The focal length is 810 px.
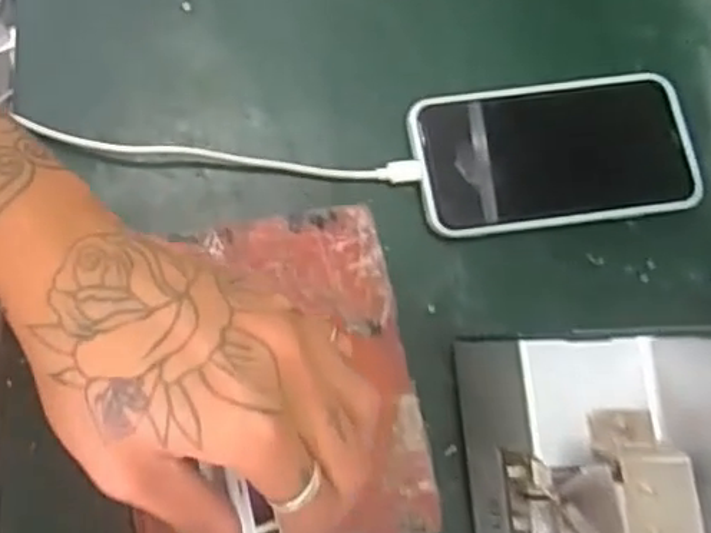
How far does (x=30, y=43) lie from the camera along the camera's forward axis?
403 millimetres

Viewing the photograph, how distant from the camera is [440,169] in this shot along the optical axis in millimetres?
441

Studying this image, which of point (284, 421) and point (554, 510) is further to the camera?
point (554, 510)

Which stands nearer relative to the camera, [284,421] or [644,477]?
[284,421]

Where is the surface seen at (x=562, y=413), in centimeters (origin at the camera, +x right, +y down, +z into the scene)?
(7.9, 5.5, 36.6)

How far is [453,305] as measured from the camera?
442 mm

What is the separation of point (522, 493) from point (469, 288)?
0.352 feet

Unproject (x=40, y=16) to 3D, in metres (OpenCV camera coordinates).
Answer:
(-0.174, -0.138, 0.411)

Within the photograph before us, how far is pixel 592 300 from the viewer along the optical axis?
1.506 ft

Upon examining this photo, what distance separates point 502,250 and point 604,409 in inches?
4.16

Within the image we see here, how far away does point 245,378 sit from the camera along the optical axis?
0.271 meters

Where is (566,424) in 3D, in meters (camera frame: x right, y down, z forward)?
(0.080, 0.060, 0.365)

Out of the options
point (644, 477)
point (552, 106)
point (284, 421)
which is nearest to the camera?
point (284, 421)

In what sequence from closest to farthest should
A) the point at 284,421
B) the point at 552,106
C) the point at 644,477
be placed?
the point at 284,421, the point at 644,477, the point at 552,106

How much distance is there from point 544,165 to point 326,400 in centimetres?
21.8

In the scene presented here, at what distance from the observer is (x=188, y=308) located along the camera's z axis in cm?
27.4

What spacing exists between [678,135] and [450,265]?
0.143 meters

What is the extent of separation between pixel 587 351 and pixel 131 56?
0.260 m

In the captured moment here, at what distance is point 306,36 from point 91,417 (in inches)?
10.20

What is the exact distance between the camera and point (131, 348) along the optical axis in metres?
0.265

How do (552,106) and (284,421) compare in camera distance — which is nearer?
(284,421)

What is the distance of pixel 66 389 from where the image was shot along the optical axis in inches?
10.58

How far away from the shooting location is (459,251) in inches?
17.50
